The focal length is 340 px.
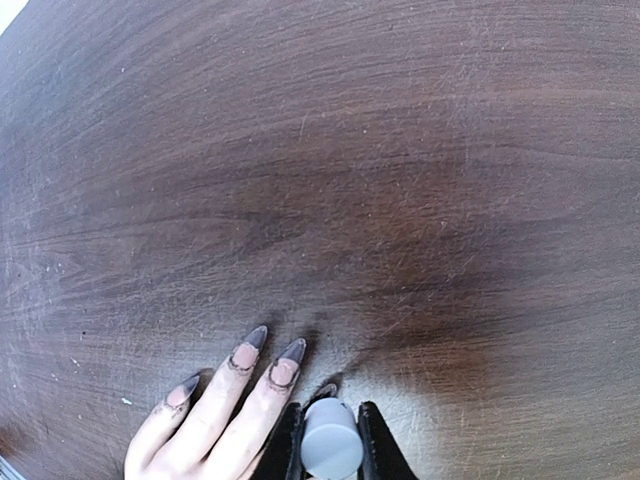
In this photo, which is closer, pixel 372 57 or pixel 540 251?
pixel 540 251

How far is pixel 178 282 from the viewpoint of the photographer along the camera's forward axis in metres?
0.16

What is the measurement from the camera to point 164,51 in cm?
17.7

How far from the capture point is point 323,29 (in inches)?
5.77

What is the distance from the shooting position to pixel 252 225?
0.15 metres

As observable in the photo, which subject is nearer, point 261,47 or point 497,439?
point 497,439

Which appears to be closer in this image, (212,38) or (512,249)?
(512,249)

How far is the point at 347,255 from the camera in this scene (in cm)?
13.9

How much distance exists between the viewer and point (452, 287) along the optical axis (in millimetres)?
126

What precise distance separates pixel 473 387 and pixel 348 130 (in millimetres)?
120

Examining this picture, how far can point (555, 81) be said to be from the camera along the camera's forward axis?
115 mm

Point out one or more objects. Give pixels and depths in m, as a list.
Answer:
- brush cap (331,450): 0.066 m
- nails (290,351): 0.127 m

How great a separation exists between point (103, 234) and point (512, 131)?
0.753ft

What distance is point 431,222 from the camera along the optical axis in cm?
12.9

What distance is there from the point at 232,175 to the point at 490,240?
0.387 ft

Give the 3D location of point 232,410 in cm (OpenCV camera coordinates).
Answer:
(-4.0, 7.6, 13.2)

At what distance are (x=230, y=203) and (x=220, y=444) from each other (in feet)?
0.37

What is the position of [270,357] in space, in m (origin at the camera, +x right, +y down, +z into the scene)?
(-0.025, 0.054, 0.146)
